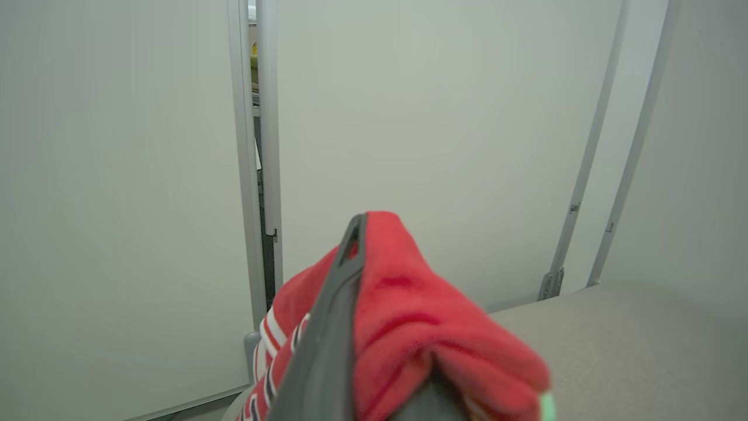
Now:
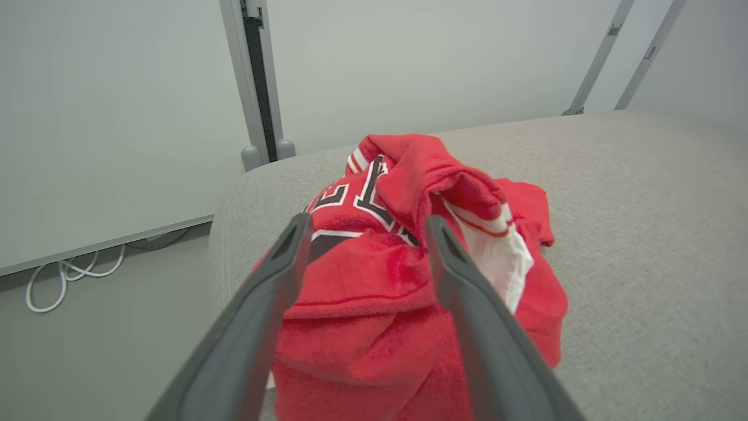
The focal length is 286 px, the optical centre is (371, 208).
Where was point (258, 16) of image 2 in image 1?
[274, 234]
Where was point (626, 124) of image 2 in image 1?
[593, 317]
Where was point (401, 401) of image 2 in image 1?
out of view
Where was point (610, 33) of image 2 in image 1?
[571, 210]
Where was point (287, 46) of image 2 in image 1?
[295, 254]
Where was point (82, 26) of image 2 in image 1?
[132, 254]
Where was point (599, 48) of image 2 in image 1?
[565, 220]
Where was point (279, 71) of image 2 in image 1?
[287, 272]
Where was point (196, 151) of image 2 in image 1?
[204, 340]
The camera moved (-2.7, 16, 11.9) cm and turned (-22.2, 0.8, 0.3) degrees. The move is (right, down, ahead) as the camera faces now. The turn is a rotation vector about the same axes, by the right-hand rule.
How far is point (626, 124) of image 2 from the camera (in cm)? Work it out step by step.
Same point in image 1: (593, 317)
Lens distortion: too large to triangulate
Depth ≈ 55.8 cm
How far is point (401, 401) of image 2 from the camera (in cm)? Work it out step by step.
Same point in image 1: out of view, so can't triangulate
Depth ≈ 12.0 cm
